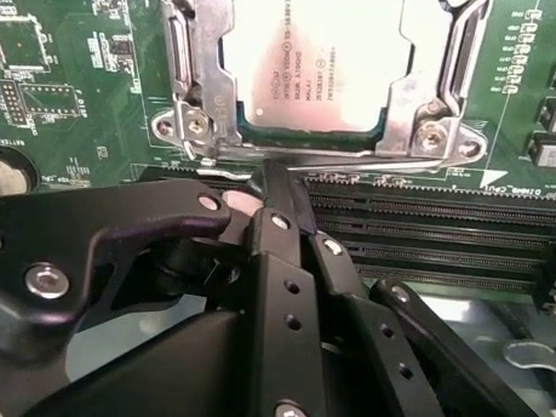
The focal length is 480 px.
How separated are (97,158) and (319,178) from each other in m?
0.080

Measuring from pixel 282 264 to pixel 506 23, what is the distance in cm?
8.6

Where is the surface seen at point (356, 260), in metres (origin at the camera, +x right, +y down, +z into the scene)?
(0.029, 0.019, 0.178)

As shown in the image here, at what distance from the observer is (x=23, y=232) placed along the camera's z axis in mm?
74

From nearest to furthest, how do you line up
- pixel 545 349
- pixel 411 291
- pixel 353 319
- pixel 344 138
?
pixel 353 319 → pixel 411 291 → pixel 344 138 → pixel 545 349

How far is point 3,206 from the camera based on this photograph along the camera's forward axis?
0.077 m

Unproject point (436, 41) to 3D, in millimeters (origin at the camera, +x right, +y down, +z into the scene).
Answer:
(41, -43, 126)

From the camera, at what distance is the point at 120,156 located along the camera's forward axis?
0.551ft

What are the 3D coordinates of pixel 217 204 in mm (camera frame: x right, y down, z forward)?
(-15, -1, 115)

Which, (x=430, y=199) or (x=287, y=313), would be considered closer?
(x=287, y=313)

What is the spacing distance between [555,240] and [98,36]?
6.17 inches

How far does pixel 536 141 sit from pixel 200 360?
11.7 cm

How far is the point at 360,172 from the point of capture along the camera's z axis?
0.516ft

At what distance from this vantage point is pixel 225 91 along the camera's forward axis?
0.460 ft

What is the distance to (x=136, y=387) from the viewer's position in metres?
0.064

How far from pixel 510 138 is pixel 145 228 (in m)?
0.110

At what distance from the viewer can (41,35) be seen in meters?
0.144

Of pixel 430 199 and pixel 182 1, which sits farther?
pixel 430 199

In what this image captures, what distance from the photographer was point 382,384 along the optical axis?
81mm

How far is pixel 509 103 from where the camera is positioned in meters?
0.139

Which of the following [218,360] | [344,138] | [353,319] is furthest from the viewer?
[344,138]

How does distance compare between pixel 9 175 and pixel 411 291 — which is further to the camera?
pixel 9 175

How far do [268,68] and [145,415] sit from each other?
9.9 centimetres
